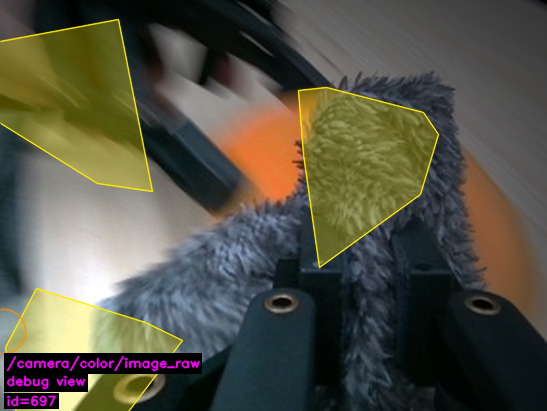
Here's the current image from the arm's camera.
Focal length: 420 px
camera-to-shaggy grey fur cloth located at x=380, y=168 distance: 8.6 centimetres
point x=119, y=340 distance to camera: 8.7 centimetres
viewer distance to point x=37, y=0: 15.5 centimetres
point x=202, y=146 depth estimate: 14.7 centimetres
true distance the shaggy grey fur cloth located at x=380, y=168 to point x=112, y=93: 10.5 centimetres
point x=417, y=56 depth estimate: 40.7 centimetres
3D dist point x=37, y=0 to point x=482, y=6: 52.0 centimetres
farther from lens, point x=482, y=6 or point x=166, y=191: Point x=482, y=6
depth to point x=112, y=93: 14.9 centimetres
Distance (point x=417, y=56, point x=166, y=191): 28.6 centimetres
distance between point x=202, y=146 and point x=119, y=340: 7.7 centimetres
